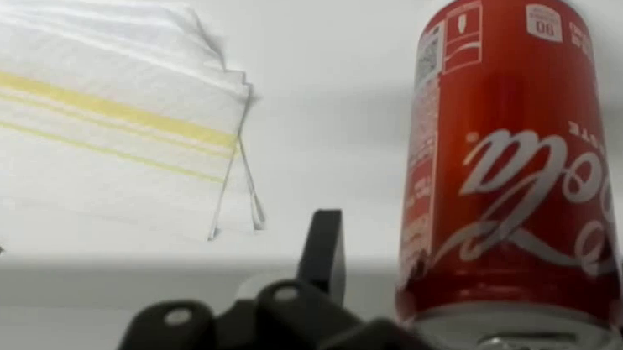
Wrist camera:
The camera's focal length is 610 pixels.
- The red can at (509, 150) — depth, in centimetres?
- About 15.0 cm.
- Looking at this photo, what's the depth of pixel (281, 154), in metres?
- About 0.277 m.
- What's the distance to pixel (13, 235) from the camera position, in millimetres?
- About 400 mm.
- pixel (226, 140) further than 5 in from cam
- Yes.
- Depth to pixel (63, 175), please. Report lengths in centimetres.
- About 32.2 cm.
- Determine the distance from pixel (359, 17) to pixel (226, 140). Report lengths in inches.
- About 3.8 in.
